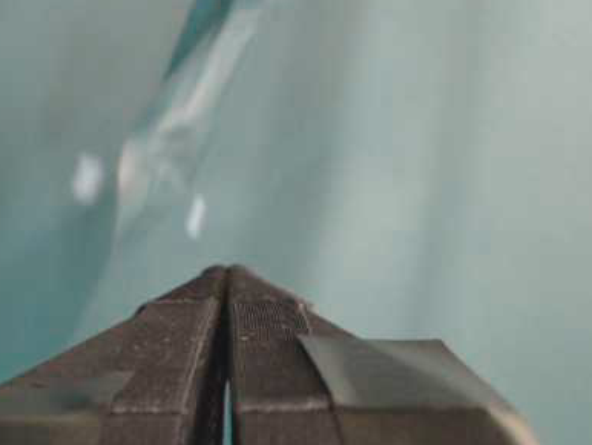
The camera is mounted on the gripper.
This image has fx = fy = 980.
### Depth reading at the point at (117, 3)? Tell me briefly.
Seen from the camera, the point at (117, 3) lies at a depth of 422 mm.

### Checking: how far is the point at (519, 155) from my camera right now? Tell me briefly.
Seen from the camera, the point at (519, 155) lies at a depth of 453 mm.

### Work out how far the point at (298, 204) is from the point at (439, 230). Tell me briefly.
Going straight from the point at (298, 204) to the point at (439, 230) covers 62 mm.

